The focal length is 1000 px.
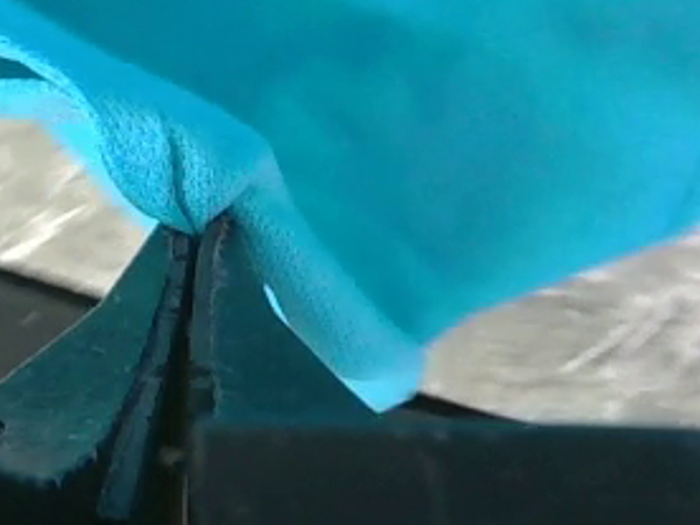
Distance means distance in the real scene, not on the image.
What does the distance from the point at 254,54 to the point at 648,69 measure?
0.094 meters

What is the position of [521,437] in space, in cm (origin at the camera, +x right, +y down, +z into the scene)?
(0.6, 0.6, 3.6)

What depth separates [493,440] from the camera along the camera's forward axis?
35 millimetres

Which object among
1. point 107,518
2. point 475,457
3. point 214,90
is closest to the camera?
point 475,457

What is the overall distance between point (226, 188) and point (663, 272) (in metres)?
0.179

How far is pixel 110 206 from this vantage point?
27.9cm

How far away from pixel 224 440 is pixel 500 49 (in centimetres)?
21.6

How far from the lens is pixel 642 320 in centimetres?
30.1

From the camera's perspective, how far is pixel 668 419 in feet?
1.061

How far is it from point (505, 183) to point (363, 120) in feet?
0.135

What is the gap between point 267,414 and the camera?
8.0cm

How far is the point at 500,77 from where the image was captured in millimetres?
244

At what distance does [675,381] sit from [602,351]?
25 millimetres

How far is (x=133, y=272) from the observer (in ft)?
0.384

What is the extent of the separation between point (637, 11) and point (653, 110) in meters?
0.026

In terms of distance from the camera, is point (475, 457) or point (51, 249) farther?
point (51, 249)

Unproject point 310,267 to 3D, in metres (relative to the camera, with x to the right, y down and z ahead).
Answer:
(-0.007, 0.001, 0.164)

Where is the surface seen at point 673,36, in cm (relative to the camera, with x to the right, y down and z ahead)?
(7.6, -5.4, 24.0)

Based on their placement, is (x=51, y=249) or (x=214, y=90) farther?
(x=51, y=249)

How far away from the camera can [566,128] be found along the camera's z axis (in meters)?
0.252

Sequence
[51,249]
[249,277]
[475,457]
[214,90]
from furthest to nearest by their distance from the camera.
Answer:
1. [51,249]
2. [214,90]
3. [249,277]
4. [475,457]

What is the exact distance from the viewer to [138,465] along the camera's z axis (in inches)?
1.60

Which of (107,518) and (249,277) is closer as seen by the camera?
(107,518)
